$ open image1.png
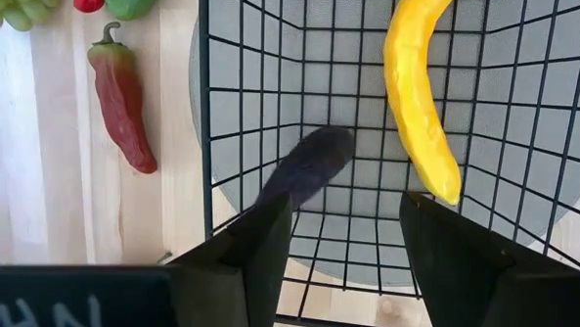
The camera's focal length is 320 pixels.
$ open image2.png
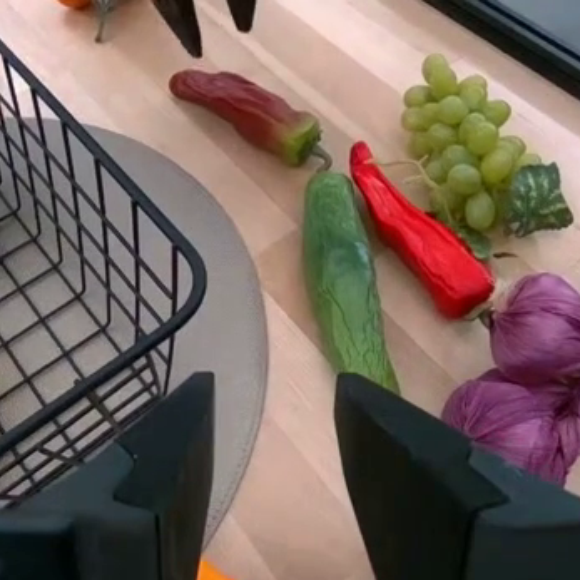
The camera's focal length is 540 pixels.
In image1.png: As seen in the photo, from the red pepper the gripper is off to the right.
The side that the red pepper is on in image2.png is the right.
